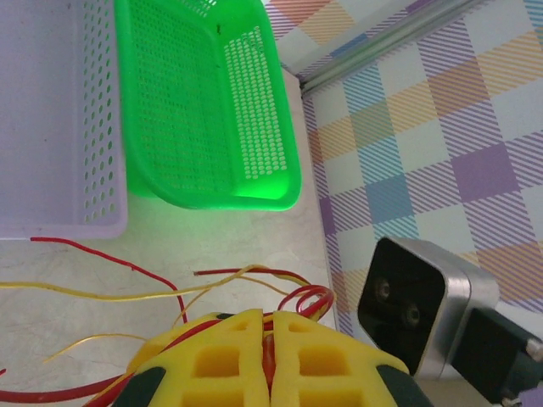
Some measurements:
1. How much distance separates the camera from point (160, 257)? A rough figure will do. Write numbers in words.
Fifteen inches
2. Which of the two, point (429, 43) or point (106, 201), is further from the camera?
Point (429, 43)
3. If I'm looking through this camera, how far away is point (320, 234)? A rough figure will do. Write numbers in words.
Twenty-seven inches
